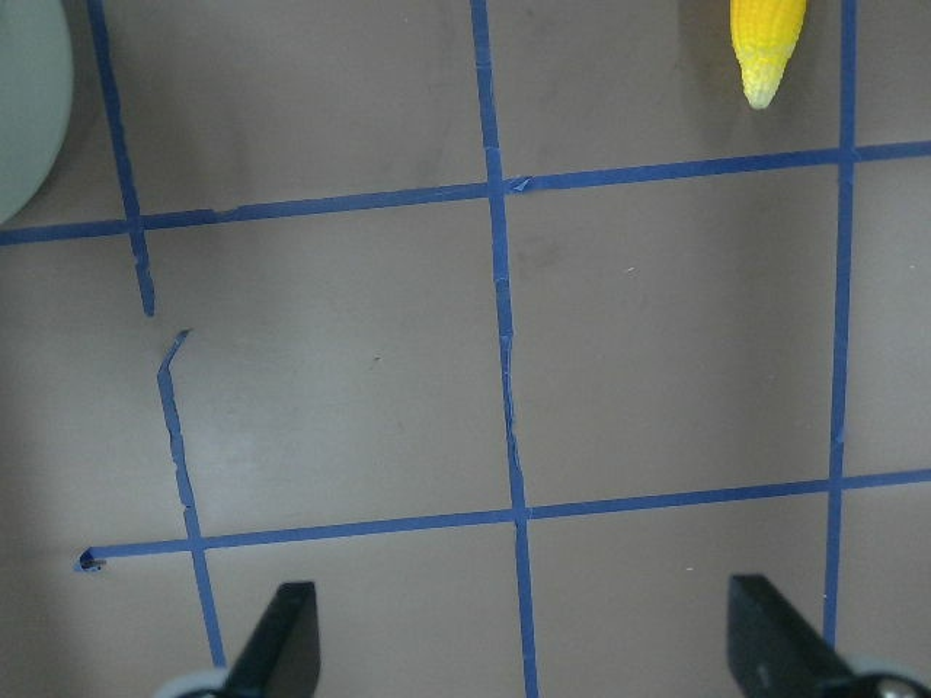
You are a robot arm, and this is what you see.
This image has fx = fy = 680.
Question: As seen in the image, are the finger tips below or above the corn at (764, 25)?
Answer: The finger tips appear below the corn at (764, 25) in the image.

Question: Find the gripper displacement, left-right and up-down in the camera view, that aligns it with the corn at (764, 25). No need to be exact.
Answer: Jog 0.16 m to the right and 0.22 m up.

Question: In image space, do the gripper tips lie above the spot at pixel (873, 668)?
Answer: Yes.

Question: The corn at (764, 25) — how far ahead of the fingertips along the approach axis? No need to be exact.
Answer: Estimated 0.26 m.

